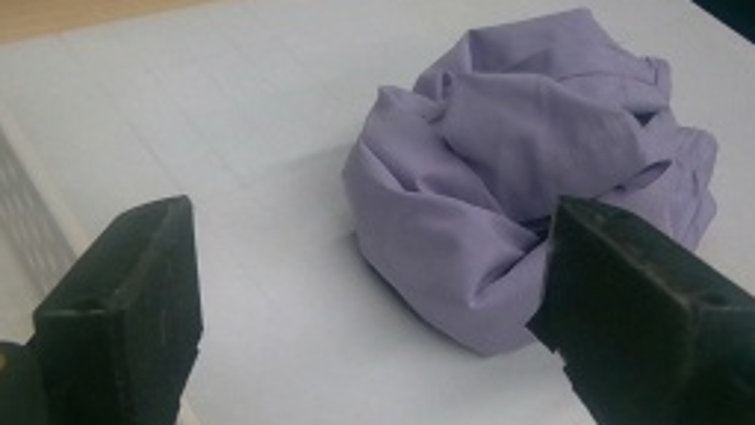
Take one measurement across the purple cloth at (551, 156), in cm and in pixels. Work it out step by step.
Real size ~ 15.5 cm
Opposite edges: (371, 261), (667, 90)
Size in pixels = sqrt((667 - 371)**2 + (261 - 90)**2) = 342 px
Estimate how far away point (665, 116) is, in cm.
28.4
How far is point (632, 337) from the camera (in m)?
0.086
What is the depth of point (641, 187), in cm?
26.1
